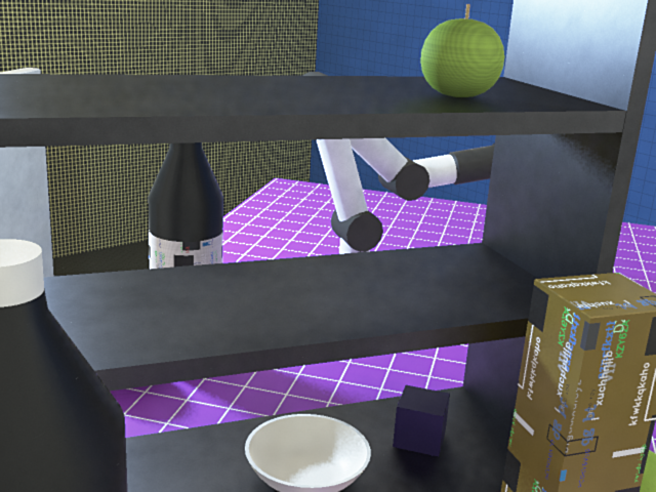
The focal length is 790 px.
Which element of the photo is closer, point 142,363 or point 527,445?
point 142,363

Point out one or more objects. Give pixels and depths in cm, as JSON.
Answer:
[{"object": "block", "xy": [420, 420], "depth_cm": 69.2}, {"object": "bowl", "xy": [308, 453], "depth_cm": 68.4}]

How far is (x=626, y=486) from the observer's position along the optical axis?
581 millimetres

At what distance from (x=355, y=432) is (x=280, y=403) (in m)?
0.140

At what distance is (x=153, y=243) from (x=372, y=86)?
0.311 m

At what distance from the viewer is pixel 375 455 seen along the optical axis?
695mm

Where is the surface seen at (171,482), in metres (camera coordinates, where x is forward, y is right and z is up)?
(0.644, -0.127, -0.192)

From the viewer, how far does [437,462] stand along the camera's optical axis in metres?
0.690

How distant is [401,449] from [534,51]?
0.364 meters

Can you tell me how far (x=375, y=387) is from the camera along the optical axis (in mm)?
836

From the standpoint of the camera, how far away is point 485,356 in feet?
2.539

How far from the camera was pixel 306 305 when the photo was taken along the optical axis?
602 mm

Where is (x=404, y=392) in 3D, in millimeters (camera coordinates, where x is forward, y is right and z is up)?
(719, 69, -133)

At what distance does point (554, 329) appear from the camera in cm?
55.3

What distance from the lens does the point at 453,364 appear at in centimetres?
89.6

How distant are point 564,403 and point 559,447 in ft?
0.111

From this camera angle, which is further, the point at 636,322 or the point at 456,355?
the point at 456,355

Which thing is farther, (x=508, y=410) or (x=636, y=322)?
(x=508, y=410)
